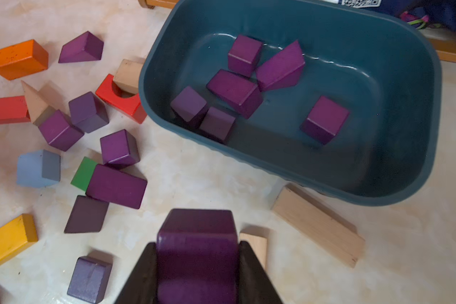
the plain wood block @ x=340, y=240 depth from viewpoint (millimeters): 207
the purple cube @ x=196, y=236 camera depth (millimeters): 82
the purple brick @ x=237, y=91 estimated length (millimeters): 61
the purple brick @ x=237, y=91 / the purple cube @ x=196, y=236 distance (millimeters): 197
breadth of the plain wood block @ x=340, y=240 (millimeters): 26
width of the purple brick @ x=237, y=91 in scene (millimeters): 33
